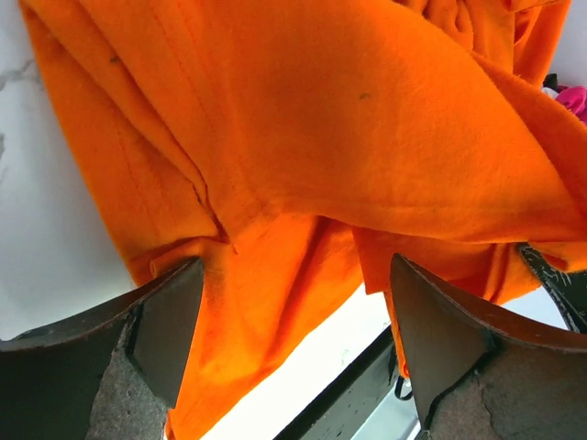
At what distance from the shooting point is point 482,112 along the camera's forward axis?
11.2 centimetres

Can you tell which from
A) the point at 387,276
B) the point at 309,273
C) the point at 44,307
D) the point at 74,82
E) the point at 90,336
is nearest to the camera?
the point at 90,336

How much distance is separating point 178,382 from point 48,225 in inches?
2.53

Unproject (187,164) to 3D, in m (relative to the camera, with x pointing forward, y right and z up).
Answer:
(0.119, -0.037, 0.019)

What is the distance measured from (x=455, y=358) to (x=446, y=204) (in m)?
0.056

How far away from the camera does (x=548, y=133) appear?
0.399 feet

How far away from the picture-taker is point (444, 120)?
10.9 centimetres

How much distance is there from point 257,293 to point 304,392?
155 millimetres

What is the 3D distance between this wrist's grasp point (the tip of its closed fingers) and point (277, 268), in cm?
3.9

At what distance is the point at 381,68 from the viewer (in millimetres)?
102

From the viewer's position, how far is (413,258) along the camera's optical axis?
0.162 metres

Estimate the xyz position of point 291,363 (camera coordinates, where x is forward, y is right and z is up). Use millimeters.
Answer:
(258, -5, -102)

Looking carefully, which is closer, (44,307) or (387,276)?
(44,307)

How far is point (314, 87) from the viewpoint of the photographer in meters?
0.111

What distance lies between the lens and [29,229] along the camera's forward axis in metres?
0.103

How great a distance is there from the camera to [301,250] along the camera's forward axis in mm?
194

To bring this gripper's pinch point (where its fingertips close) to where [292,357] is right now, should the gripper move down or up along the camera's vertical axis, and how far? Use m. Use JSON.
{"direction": "down", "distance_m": 0.078}

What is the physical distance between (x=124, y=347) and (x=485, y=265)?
0.138m

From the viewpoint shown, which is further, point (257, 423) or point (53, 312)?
point (257, 423)

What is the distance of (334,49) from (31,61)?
0.079 meters

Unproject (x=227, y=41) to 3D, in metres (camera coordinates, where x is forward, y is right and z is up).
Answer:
(0.106, -0.021, 0.053)

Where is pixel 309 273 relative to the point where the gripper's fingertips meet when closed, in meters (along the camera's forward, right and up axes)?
(0.052, 0.008, -0.011)

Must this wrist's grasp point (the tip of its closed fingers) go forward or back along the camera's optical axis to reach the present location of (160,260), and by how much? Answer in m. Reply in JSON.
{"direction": "back", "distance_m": 0.022}

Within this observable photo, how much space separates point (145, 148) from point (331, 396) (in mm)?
317

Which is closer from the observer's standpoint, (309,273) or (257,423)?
(309,273)

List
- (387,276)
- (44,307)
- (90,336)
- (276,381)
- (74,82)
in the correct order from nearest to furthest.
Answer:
1. (90,336)
2. (74,82)
3. (44,307)
4. (387,276)
5. (276,381)

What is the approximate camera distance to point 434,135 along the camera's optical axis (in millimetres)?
112
